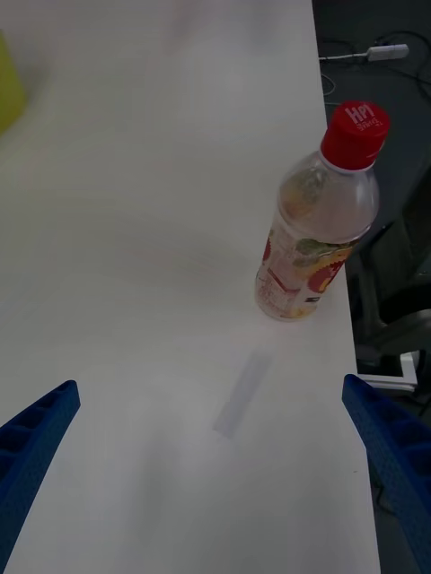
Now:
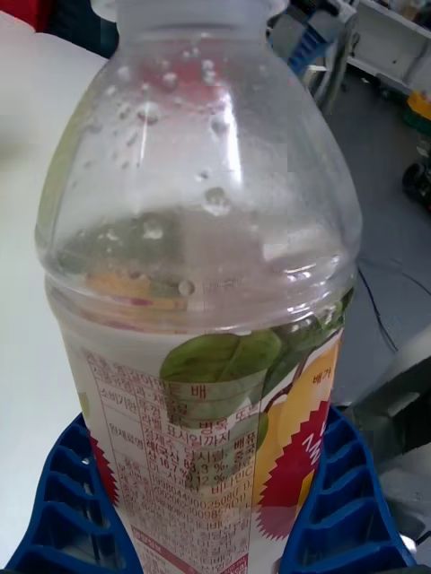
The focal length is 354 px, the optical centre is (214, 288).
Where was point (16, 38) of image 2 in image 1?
out of view
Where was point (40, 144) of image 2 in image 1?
[57, 59]
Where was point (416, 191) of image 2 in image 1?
out of view
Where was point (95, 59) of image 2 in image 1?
out of view
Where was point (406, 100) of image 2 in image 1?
out of view
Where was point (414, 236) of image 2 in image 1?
out of view
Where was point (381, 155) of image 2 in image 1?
out of view
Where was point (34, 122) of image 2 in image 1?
[44, 40]
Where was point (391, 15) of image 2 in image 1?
out of view
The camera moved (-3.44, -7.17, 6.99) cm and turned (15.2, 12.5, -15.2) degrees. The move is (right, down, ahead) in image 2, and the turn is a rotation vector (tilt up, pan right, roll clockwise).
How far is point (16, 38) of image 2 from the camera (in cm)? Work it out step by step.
Same point in image 1: out of view, so can't triangulate
Depth: about 69.9 cm
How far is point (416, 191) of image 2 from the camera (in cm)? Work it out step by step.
Same point in image 1: out of view, so can't triangulate
Depth: about 311.4 cm
